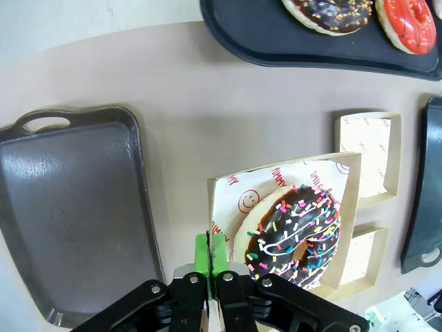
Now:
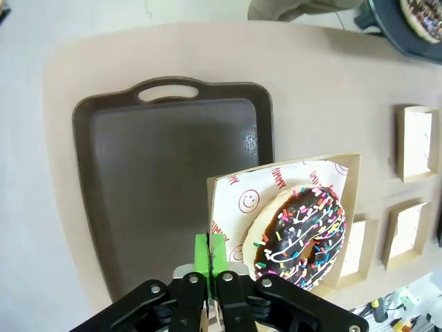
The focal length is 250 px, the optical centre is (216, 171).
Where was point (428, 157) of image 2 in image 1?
[385, 174]
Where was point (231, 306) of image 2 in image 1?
on the gripper
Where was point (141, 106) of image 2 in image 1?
[29, 137]
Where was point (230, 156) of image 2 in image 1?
[108, 184]
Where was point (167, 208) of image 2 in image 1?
[61, 232]
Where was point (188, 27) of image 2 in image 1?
[65, 49]
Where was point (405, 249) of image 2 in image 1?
[353, 278]
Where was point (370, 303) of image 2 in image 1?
hidden
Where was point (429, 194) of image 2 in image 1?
[385, 217]
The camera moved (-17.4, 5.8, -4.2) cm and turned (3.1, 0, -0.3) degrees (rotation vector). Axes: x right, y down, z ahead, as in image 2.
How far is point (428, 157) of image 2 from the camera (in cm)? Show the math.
Match in image 1: (385, 174)
Lens distortion: too large to triangulate
Depth ~ 42.2 cm
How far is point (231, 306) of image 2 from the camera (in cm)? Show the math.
Match in image 1: it moves with the camera, so can't triangulate
Depth ~ 8.2 cm
